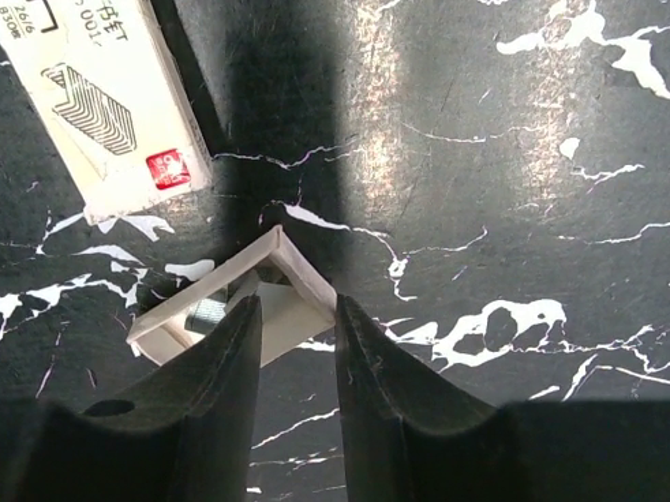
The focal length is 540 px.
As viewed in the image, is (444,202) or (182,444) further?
(444,202)

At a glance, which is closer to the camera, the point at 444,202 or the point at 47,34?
the point at 47,34

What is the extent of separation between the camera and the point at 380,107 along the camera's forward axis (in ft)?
0.452

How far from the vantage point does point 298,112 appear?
13.6 cm

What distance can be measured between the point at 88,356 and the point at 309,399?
0.074 m

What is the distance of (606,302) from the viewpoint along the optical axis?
17.7 centimetres

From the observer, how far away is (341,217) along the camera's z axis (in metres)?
0.152

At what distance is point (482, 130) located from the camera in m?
0.144

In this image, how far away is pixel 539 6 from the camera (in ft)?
0.425

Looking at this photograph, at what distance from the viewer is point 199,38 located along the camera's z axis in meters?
0.125

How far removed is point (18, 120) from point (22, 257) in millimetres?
41

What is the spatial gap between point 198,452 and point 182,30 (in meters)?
0.100

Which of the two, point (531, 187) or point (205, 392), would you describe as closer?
point (205, 392)

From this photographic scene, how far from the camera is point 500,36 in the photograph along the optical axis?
132 millimetres

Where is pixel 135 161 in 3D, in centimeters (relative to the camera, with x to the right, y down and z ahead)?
(-4.5, -2.0, 11.9)

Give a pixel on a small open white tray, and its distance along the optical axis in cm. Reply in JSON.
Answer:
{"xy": [304, 280], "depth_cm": 14.6}

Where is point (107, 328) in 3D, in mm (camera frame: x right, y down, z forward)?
(-71, 24, 163)

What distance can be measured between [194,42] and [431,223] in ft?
0.264

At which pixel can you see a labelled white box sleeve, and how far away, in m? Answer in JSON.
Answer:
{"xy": [90, 96], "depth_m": 0.111}
